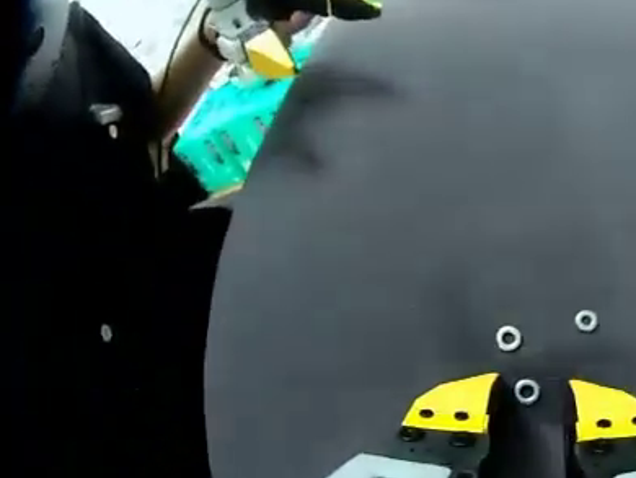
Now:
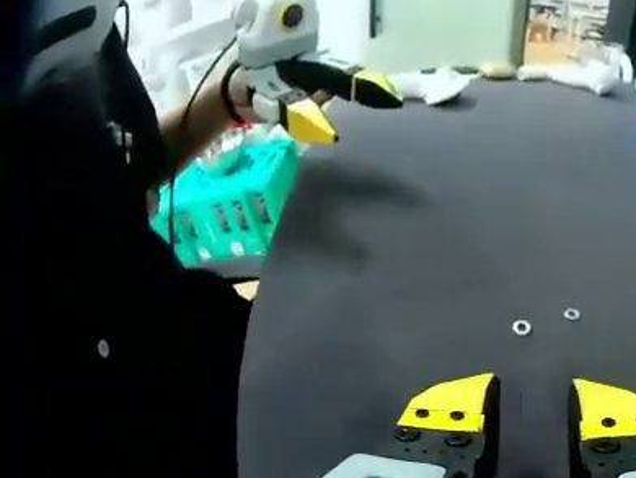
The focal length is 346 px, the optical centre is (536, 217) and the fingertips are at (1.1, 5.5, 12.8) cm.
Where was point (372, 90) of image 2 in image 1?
[349, 2]
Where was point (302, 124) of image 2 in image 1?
[262, 61]
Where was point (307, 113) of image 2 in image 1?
[265, 48]
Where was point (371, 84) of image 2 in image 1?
out of view
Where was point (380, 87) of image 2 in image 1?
out of view
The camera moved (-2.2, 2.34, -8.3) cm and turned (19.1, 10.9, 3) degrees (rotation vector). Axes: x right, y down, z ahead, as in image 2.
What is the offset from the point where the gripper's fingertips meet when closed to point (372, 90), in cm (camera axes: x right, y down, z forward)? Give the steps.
Match in image 1: (349, 2)
Lens distortion: too large to triangulate
Depth ~ 26.5 cm
Right of the camera ~ -14.4 cm
Down from the camera ~ -11.2 cm
From the fingertips = (right, down, depth) - fingertips = (-14.4, -11.2, 26.5) - (1.1, 5.5, 12.8) = (-15.5, -16.7, 13.7) cm
Is that point where the fingertips would close? no
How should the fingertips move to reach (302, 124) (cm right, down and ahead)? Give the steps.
Match in image 1: (262, 61)
Lens distortion: too large to triangulate
Depth ~ 20.5 cm
Right of the camera ~ -17.2 cm
Down from the camera ~ -6.8 cm
From the fingertips = (right, down, depth) - fingertips = (-17.2, -6.8, 20.5) - (1.1, 5.5, 12.8) = (-18.3, -12.3, 7.7) cm
Is that point where the fingertips would close? no
